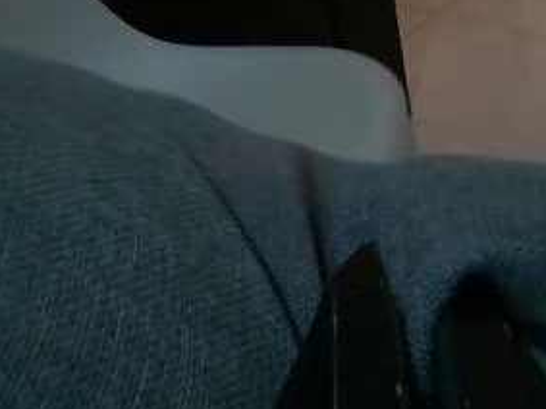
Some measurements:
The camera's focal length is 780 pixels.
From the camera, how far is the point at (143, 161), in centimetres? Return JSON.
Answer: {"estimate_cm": 10.7}
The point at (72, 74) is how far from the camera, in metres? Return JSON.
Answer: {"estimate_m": 0.131}
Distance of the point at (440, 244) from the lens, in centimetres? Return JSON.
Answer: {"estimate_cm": 9.3}
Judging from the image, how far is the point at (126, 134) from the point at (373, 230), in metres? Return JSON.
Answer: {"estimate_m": 0.036}
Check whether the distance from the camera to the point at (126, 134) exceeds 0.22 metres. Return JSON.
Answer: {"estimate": false}
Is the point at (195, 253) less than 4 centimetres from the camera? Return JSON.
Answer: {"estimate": false}
